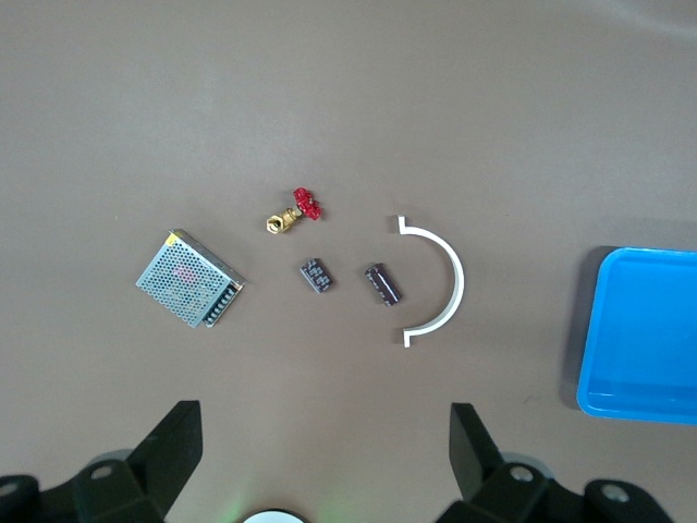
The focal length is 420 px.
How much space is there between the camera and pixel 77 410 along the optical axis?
0.702 meters

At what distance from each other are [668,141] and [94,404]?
98.0 centimetres

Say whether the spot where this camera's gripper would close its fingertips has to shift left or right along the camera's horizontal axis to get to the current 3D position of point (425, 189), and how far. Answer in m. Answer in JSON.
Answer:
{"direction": "right", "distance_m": 0.118}

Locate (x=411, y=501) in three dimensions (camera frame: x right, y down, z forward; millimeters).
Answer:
(101, 402, 715)

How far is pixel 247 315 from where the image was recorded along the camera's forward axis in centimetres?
66.5

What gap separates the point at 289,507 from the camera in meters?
0.723

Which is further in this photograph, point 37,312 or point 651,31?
point 37,312

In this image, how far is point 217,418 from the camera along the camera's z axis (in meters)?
0.697

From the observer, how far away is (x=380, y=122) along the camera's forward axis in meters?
0.607

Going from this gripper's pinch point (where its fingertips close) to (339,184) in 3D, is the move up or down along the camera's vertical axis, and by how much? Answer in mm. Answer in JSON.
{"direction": "up", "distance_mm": 182}

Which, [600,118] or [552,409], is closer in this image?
[600,118]

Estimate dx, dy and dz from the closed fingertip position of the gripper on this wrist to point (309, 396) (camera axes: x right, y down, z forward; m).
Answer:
(-0.058, 0.149, 0.521)

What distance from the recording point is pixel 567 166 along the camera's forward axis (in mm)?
610

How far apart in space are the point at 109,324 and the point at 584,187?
0.761 metres

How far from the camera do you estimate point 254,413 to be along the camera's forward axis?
69.3 centimetres

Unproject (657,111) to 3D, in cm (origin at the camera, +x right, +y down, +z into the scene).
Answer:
(43.3, -21.9, 59.3)

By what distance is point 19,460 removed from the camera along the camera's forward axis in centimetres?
72.1

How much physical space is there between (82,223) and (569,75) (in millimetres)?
751

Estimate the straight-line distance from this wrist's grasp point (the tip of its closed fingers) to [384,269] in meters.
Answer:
0.485

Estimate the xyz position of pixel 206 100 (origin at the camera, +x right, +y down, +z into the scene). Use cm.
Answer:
(-21.1, -23.9, 60.8)

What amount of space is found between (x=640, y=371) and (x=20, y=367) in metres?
1.004

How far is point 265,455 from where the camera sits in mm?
707

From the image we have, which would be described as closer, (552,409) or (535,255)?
(535,255)

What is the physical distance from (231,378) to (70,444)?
310 millimetres

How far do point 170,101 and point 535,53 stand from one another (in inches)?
20.63
